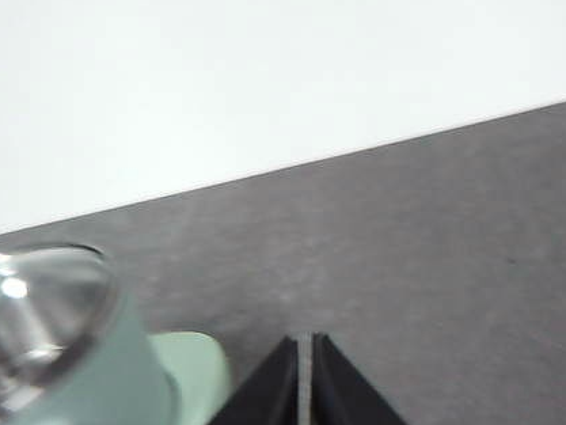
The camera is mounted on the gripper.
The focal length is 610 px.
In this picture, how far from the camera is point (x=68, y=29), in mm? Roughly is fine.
720
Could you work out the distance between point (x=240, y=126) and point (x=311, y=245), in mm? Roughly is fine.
234
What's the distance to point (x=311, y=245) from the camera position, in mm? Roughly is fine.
585
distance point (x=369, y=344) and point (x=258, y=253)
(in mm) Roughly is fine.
192
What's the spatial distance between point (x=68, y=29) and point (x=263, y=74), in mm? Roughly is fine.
231
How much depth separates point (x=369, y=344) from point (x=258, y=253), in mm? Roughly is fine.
162
